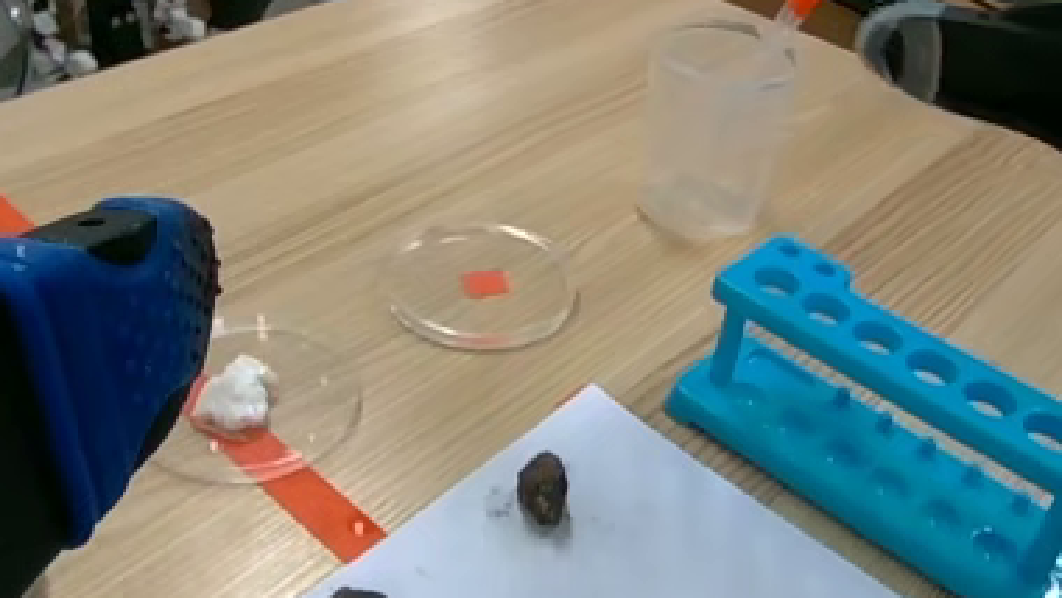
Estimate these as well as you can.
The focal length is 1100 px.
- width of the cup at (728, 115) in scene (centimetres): 6.6
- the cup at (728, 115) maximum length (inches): 4.4
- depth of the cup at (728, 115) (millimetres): 524
